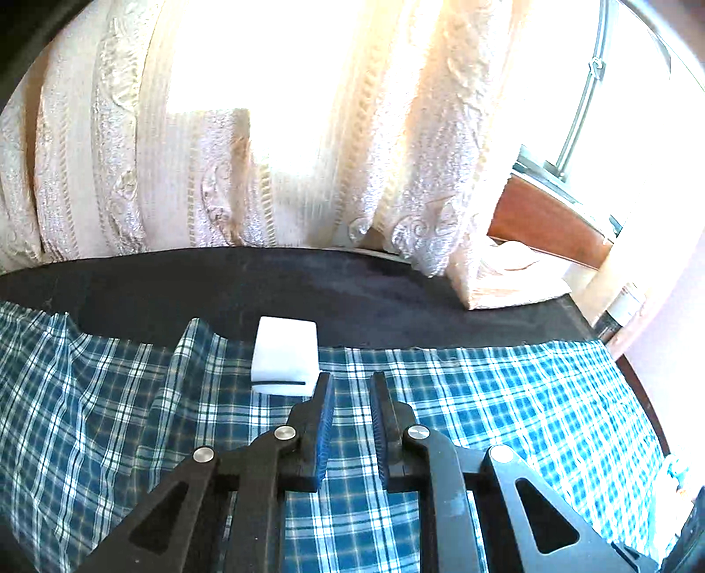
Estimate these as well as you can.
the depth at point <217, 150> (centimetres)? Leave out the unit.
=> 19.7
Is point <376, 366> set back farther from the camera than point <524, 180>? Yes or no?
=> No
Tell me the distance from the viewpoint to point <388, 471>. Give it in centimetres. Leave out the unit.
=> 6.7
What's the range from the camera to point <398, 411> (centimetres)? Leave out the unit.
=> 9.4
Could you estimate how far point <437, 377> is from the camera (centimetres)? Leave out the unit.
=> 23.2
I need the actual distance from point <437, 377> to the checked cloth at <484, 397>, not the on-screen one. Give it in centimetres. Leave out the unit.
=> 5.4
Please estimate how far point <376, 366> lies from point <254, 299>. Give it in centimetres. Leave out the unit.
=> 12.7
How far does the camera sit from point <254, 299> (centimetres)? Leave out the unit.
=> 24.1
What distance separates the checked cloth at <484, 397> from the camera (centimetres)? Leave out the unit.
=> 22.6
